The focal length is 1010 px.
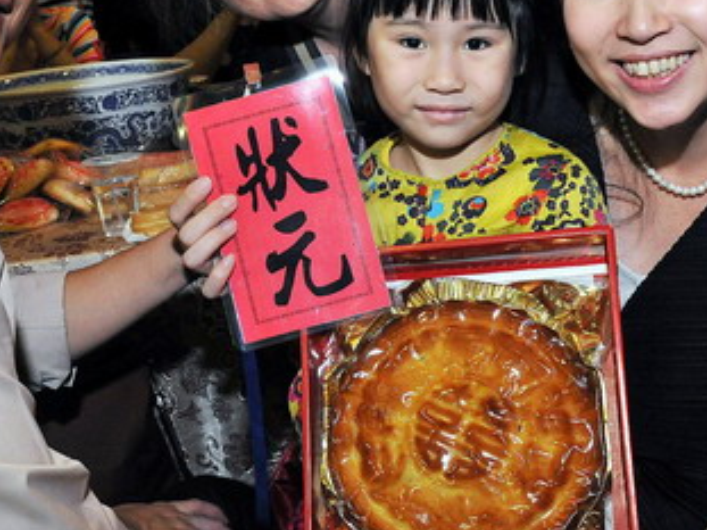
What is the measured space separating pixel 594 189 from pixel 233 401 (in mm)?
1312

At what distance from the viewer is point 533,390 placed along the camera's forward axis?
5.48 ft

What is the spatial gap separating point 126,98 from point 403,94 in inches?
42.7

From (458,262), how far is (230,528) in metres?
0.88

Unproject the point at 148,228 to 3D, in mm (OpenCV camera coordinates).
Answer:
(-516, -92, 2528)

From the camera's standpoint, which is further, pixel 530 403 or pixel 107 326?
pixel 107 326

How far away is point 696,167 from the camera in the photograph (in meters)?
2.07

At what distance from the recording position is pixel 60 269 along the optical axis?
7.99 ft

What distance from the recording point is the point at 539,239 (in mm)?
1664

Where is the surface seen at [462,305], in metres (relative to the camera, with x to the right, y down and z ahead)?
(0.18, 0.07, 1.73)

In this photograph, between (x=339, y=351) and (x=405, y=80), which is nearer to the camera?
(x=339, y=351)

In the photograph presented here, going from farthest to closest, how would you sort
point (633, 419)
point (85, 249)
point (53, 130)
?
point (53, 130) > point (85, 249) > point (633, 419)

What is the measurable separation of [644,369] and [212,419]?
4.61 ft

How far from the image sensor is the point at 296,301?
67.2 inches

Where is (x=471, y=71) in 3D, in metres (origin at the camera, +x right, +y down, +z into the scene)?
(0.25, -0.41, 2.12)

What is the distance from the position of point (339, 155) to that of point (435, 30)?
55 cm

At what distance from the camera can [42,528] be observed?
145cm

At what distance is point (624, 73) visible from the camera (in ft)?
6.15

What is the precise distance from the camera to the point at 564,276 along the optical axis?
1.73m

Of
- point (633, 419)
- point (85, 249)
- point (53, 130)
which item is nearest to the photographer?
point (633, 419)

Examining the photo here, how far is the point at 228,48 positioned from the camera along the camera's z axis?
3974 millimetres

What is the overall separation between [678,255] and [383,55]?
0.74 meters

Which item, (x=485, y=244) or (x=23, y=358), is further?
(x=23, y=358)
